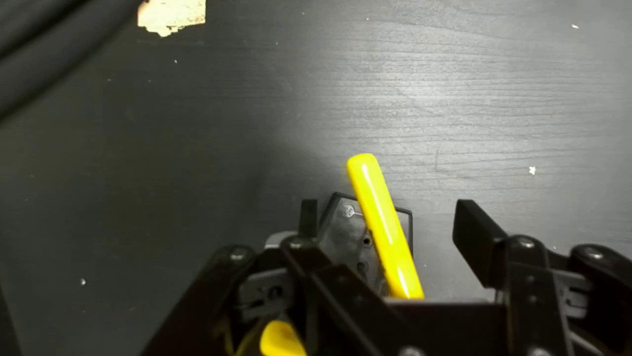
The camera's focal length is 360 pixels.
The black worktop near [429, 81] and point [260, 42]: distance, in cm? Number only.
12.4
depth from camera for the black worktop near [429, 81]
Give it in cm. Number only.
25.7
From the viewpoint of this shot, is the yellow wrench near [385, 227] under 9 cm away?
no
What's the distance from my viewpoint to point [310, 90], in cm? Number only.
25.8
